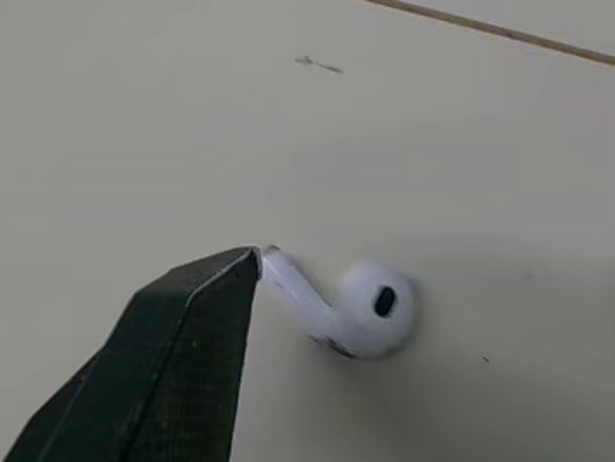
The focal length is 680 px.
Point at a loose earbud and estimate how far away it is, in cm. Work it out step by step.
Pixel: (354, 307)
Edge pixels: (288, 298), (417, 318)
Size in the image = √((417 − 288)² + (318 − 298)²) = 131 px
True size ≈ 2.5 cm
Distance from the camera = focal length × true size ÷ size in the image = 680 × 2.5 ÷ 131 = 13.0 cm
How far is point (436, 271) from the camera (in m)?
0.133
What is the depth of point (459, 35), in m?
0.166
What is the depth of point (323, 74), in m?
0.160
